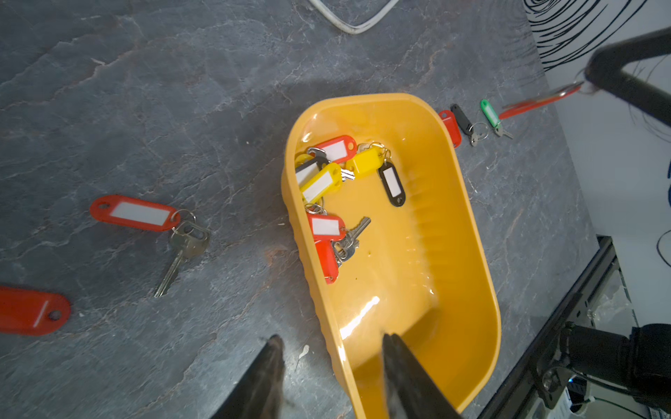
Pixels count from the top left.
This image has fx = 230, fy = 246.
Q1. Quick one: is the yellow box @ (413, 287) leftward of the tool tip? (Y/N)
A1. N

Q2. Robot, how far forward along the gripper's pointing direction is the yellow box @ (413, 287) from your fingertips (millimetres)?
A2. 134

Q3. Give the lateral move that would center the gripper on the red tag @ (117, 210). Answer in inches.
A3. left: 5.6

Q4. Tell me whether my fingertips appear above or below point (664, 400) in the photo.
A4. above

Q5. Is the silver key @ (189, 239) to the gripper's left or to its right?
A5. left

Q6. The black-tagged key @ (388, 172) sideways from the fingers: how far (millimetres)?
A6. right: 60

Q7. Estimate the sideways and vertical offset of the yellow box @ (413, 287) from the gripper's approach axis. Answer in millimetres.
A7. right: 89, then down: 99

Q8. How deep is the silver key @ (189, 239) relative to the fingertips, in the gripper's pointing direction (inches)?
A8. 3.3

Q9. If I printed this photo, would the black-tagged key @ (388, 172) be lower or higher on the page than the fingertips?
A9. higher

